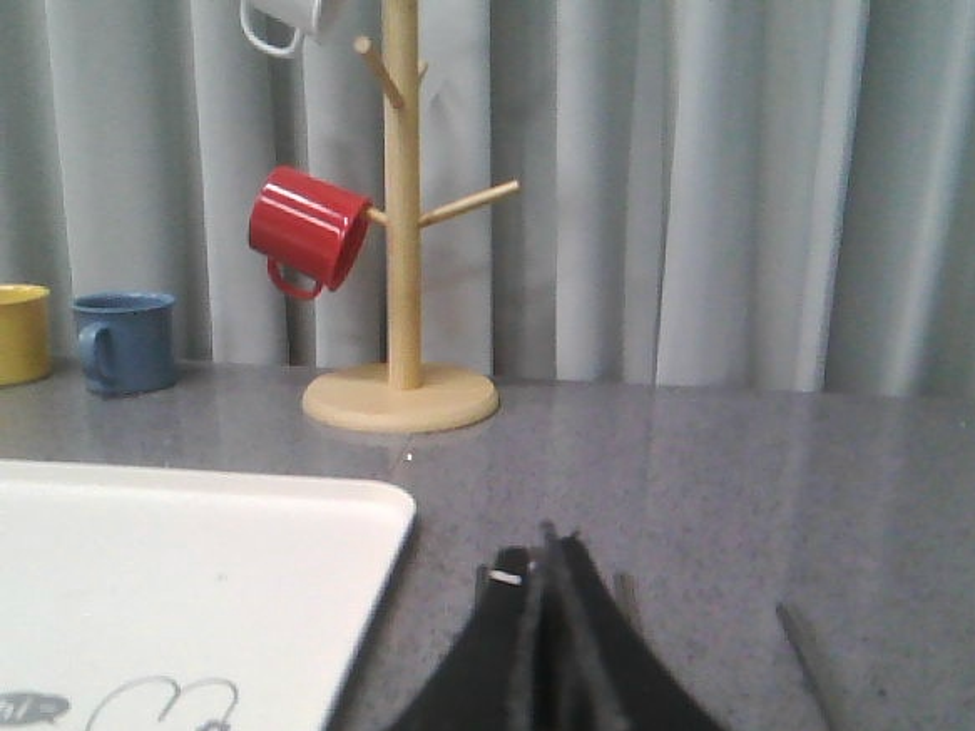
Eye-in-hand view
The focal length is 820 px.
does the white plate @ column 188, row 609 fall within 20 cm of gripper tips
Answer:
no
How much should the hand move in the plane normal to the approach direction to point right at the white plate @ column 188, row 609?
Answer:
left 15.1 cm, down 14.5 cm
